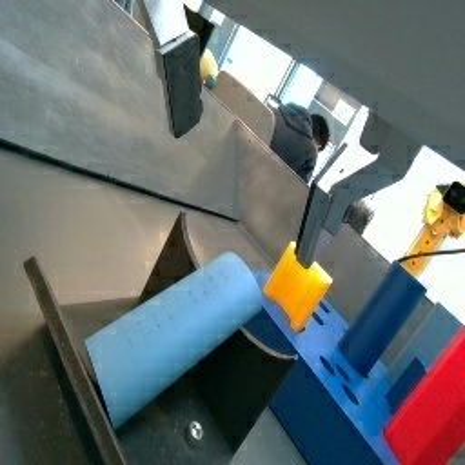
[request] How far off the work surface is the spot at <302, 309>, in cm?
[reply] 6.6 cm
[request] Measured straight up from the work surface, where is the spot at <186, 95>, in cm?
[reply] 13.2 cm
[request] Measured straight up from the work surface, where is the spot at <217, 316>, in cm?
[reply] 6.7 cm
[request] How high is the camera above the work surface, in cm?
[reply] 14.2 cm
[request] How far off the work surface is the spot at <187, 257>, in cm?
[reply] 5.8 cm
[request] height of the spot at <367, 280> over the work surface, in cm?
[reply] 9.9 cm
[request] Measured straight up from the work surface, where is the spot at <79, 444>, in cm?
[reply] 0.0 cm
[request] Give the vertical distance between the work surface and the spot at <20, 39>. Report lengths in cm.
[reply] 6.8 cm
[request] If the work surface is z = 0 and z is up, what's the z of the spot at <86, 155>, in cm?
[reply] 1.6 cm
